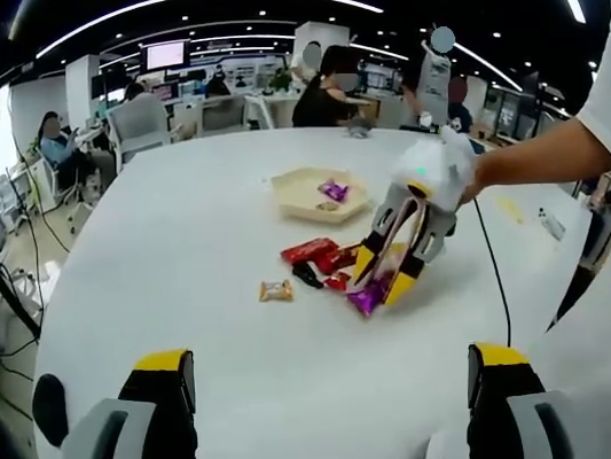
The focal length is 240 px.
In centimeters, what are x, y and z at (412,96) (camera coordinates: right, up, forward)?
(65.1, 84.5, 126.2)

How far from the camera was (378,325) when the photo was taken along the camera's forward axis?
10.39 inches

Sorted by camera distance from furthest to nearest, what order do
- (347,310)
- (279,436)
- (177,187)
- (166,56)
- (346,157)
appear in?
1. (166,56)
2. (346,157)
3. (177,187)
4. (347,310)
5. (279,436)

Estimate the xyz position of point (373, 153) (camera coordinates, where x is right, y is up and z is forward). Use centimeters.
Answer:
(23.8, 27.5, 81.8)

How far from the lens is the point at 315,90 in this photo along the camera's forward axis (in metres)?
1.133

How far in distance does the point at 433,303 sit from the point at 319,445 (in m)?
0.233

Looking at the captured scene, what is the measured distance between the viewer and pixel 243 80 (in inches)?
203.71

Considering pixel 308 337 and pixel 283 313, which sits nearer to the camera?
pixel 308 337

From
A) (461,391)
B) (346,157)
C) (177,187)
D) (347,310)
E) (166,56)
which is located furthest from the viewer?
(166,56)

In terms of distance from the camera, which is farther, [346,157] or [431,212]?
[346,157]

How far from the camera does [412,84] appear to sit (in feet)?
3.996

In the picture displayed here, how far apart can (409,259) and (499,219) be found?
0.456 metres

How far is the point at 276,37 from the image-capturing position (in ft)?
15.578

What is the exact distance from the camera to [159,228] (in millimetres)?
411

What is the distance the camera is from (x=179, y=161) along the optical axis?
72.1 centimetres

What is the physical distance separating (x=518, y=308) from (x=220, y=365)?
0.434m

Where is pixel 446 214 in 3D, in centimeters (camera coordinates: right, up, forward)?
(15.3, 1.8, 23.3)

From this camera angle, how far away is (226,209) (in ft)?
1.540

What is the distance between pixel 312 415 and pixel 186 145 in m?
1.024

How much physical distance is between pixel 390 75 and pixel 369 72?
0.493 metres

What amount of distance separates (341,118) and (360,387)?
122.9cm

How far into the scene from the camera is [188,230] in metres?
0.410

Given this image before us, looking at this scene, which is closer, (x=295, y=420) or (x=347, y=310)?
(x=295, y=420)
